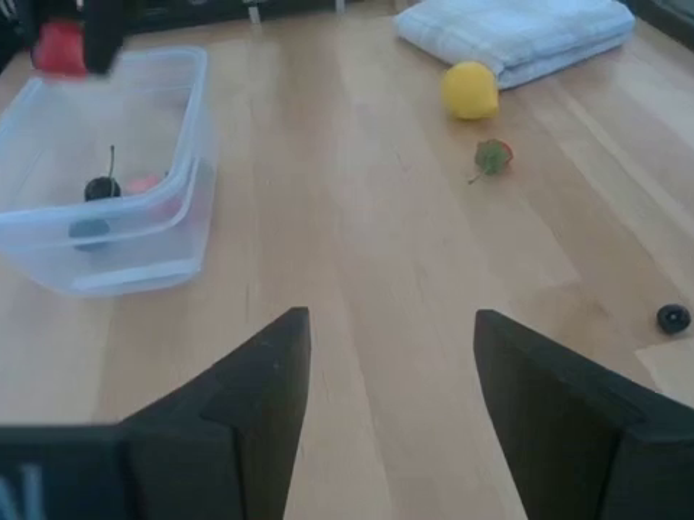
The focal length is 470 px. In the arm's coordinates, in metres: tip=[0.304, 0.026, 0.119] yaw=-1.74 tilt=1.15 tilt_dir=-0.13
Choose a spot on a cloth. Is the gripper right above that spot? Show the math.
Cloth: pixel (525, 36)
Where the gripper would land: (406, 505)
Gap right in the picture ≈ 0.129 m
Gap up in the picture ≈ 0.352 m
Picture right, in the arm's axes = (cos(yaw), sin(yaw)) = (cos(-1.74), sin(-1.74)) = (-0.168, -0.986)
Picture up, in the arm's axes = (-sin(yaw), cos(yaw)) = (0.986, -0.168)
Move = gap right · picture right + gap up · picture up = 0.129 · (-0.168, -0.986) + 0.352 · (0.986, -0.168) = (0.325, -0.186) m
Goal = tip + move = (0.304, 0.026) + (0.325, -0.186) = (0.629, -0.160) m
Distance to move = √(0.325² + (-0.186)²) = 0.374 m
Lined up (within 0.02 m)? 0.374 ≥ 0.02, so no
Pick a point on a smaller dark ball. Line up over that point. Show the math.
Smaller dark ball: pixel (674, 317)
Where the gripper would land: (406, 505)
Gap right in the picture ≈ 0.145 m
Gap up in the picture ≈ 0.086 m
Picture right, in the arm's axes = (cos(yaw), sin(yaw)) = (cos(-1.74), sin(-1.74)) = (-0.168, -0.986)
Picture up, in the arm's axes = (-sin(yaw), cos(yaw)) = (0.986, -0.168)
Move = gap right · picture right + gap up · picture up = 0.145 · (-0.168, -0.986) + 0.086 · (0.986, -0.168) = (0.060, -0.157) m
Goal = tip + move = (0.304, 0.026) + (0.060, -0.157) = (0.364, -0.131) m
Distance to move = √(0.060² + (-0.157)²) = 0.168 m
Lined up already (within 0.02 m)? 0.168 ≥ 0.02, so no
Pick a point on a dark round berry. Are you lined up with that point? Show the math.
Dark round berry: pixel (88, 228)
Where the gripper would land: (406, 505)
Gap right in the picture ≈ -0.144 m
Gap up in the picture ≈ 0.106 m
Picture right, in the arm's axes = (cos(yaw), sin(yaw)) = (cos(-1.74), sin(-1.74)) = (-0.168, -0.986)
Picture up, in the arm's axes = (-sin(yaw), cos(yaw)) = (0.986, -0.168)
Move = gap right · picture right + gap up · picture up = -0.144 · (-0.168, -0.986) + 0.106 · (0.986, -0.168) = (0.129, 0.124) m
Goal = tip + move = (0.304, 0.026) + (0.129, 0.124) = (0.433, 0.150) m
Distance to move = √(0.129² + 0.124²) = 0.179 m
Lined up (within 0.02 m)? 0.179 ≥ 0.02, so no
